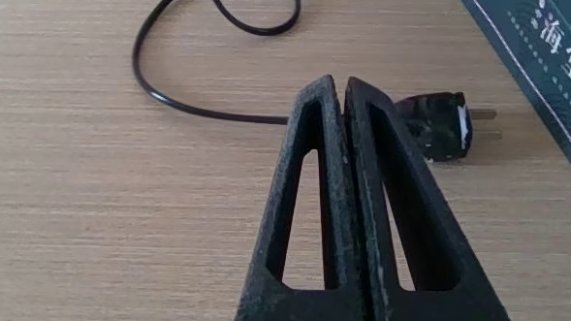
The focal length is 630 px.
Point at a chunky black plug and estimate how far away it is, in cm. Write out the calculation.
Position in the image: (442, 125)
Edge pixels: (429, 93), (443, 161)
Size in pixels = sqrt((443 - 429)^2 + (161 - 93)^2) = 69 px
Actual size: about 3.2 cm
Distance = focal length * actual size / size in pixels = 630 * 3.2 / 69 = 29.2 cm
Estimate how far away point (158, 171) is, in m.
0.285
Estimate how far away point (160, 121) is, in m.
0.305
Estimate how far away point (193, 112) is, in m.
0.304
